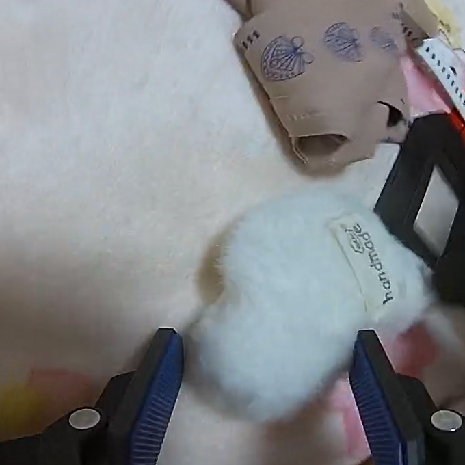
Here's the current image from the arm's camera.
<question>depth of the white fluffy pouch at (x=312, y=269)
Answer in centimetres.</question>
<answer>11.7 centimetres</answer>
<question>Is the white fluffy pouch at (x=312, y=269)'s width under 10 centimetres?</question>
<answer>Yes</answer>
